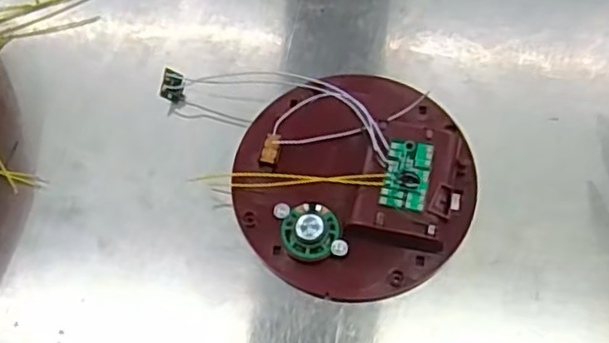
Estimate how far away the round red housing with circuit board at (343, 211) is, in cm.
32.4
